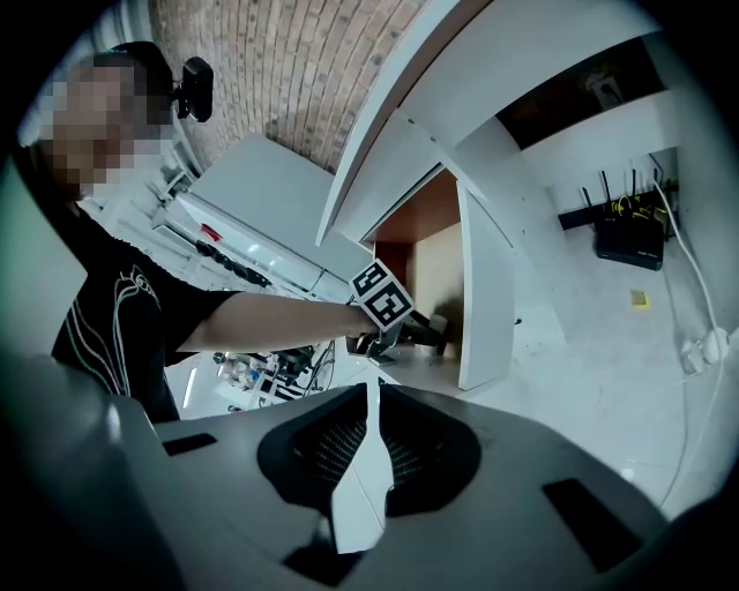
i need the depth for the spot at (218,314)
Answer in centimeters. 19.3 cm
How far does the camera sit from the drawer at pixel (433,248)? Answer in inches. 15.6 in
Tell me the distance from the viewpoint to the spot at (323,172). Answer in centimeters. 84.3 cm
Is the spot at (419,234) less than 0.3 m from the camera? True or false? false
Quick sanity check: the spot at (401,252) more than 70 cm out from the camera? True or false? false
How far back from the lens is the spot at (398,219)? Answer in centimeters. 32.4 cm
